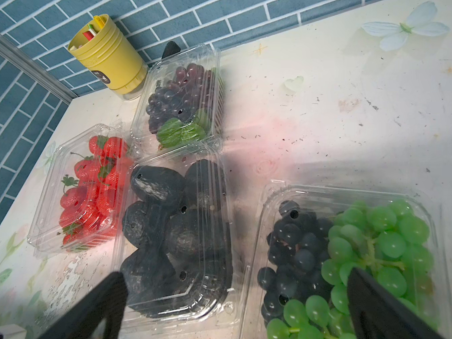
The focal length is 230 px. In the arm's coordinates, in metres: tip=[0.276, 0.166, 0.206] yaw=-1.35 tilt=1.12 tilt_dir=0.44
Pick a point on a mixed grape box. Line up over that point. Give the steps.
Mixed grape box: pixel (328, 230)
Where the gripper would land: (293, 300)
Error right in the image ≈ 0.039 m
Error up in the image ≈ 0.051 m
Image right, in the arm's axes = (cos(yaw), sin(yaw)) = (cos(-1.35), sin(-1.35)) = (0.219, -0.976)
Image up, in the arm's axes = (-sin(yaw), cos(yaw)) = (0.976, 0.219)
Move = error right * image right + error up * image up = 0.039 * (0.219, -0.976) + 0.051 * (0.976, 0.219) = (0.058, -0.027) m
New position = tip + move = (0.276, 0.166) + (0.058, -0.027) = (0.334, 0.139) m
Distance to move = sqrt(0.058^2 + (-0.027)^2) = 0.064 m
Already lined up (within 0.02 m)? 0.064 >= 0.02, so no
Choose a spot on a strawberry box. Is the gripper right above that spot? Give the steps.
Strawberry box: pixel (76, 222)
Where the gripper would land: (293, 300)
Error right in the image ≈ -0.324 m
Error up in the image ≈ 0.099 m
Image right, in the arm's axes = (cos(yaw), sin(yaw)) = (cos(-1.35), sin(-1.35)) = (0.219, -0.976)
Image up, in the arm's axes = (-sin(yaw), cos(yaw)) = (0.976, 0.219)
Move = error right * image right + error up * image up = -0.324 * (0.219, -0.976) + 0.099 * (0.976, 0.219) = (0.026, 0.338) m
New position = tip + move = (0.276, 0.166) + (0.026, 0.338) = (0.302, 0.504) m
Distance to move = sqrt(0.026^2 + 0.338^2) = 0.339 m
Lined up (within 0.02 m)? 0.339 >= 0.02, so no
